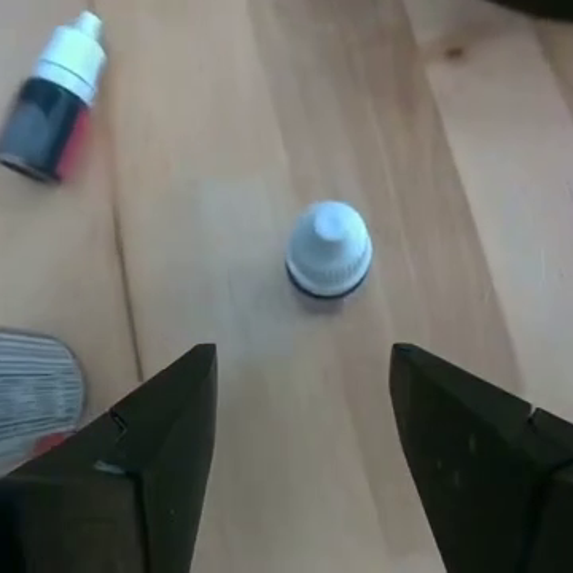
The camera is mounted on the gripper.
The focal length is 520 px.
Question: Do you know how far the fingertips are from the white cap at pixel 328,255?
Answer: 0.026 meters

